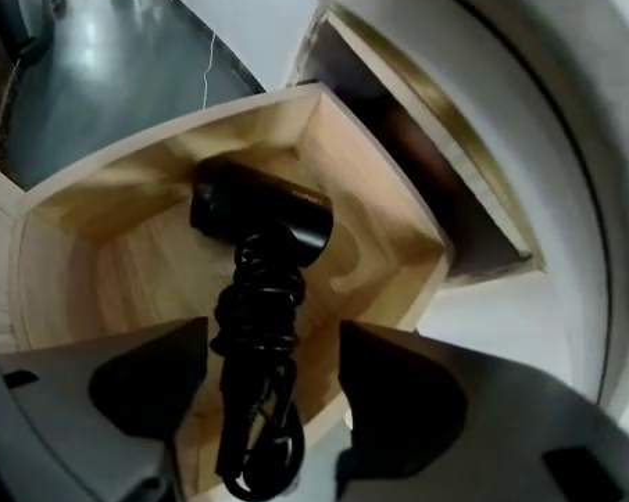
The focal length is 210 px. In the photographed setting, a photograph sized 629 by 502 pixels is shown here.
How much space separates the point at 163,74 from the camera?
29.10 inches

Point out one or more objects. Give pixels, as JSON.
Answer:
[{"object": "white counter", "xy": [499, 39]}]

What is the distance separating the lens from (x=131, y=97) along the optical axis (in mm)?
638

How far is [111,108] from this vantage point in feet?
1.913

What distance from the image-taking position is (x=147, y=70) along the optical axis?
0.694 meters

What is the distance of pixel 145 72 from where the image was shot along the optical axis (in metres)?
0.684

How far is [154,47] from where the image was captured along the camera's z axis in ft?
2.375

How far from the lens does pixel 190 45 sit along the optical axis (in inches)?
33.63

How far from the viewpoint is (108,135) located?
0.576 meters
